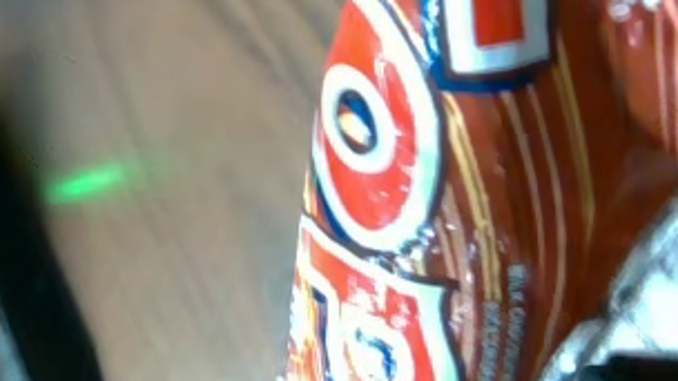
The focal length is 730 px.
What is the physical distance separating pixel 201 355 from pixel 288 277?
60 millimetres

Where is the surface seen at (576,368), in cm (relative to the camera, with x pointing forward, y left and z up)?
(10.3, -3.1, -2.4)

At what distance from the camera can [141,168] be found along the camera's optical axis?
20.2cm

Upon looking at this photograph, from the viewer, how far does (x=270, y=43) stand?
13.9cm

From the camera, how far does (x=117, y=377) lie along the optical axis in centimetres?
27.1

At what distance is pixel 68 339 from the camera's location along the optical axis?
0.306m

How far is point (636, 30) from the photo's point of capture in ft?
0.246

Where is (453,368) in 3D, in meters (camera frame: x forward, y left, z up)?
(0.099, -0.014, -0.023)

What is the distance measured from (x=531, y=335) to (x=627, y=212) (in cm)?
2.0

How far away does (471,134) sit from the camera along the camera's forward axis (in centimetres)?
8.3

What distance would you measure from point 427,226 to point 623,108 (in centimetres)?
2.5

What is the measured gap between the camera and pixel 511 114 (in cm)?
8.0

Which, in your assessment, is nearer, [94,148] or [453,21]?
[453,21]

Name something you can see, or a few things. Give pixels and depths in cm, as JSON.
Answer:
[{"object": "packet", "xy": [469, 159], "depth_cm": 8.4}]

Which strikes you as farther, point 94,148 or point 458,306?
point 94,148

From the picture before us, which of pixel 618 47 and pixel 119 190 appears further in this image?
pixel 119 190

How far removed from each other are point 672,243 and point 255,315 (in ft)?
0.337

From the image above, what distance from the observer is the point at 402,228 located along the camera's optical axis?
0.094m
